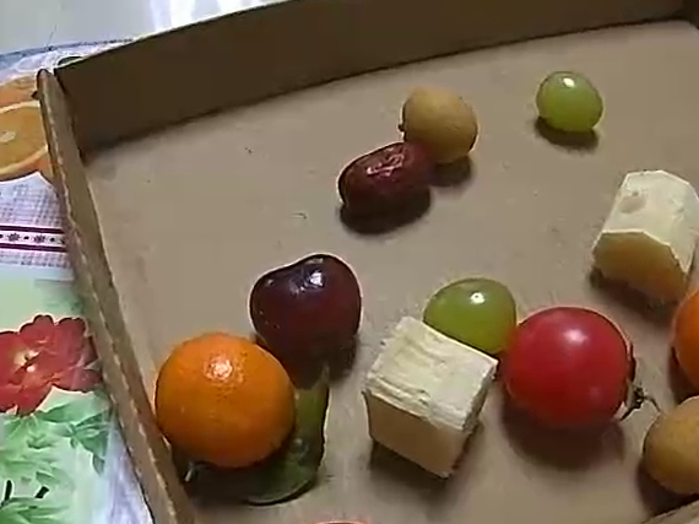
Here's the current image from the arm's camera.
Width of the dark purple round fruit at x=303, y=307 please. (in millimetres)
My estimate is 30 millimetres.
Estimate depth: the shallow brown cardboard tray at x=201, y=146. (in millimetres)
259 millimetres, roughly.
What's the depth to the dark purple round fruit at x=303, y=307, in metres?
0.195 metres.
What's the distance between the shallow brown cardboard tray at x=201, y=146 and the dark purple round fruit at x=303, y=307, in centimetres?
Around 9.5 centimetres.
